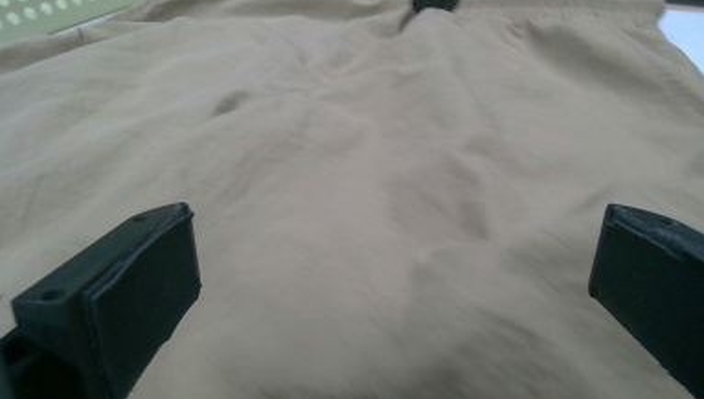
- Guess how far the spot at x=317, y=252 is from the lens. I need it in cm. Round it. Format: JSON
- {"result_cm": 18}
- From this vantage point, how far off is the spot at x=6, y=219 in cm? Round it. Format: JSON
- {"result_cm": 21}
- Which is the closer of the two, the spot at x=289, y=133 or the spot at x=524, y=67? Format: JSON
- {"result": "spot at x=289, y=133"}
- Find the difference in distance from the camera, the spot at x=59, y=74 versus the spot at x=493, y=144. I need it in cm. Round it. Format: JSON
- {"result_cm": 8}
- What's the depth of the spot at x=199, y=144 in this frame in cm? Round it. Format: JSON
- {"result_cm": 25}
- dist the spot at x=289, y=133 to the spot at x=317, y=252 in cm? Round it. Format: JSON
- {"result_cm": 10}
